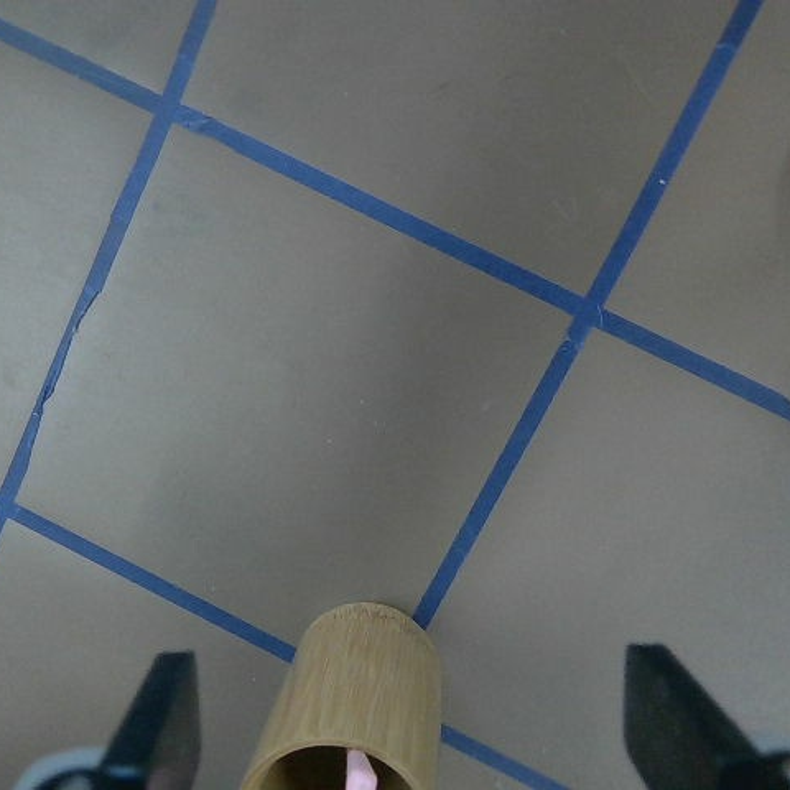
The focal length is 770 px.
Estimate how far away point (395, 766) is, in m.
0.293
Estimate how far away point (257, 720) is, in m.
0.440
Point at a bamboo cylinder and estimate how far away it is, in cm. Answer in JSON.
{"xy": [364, 682], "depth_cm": 33.6}
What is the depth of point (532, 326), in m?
0.387
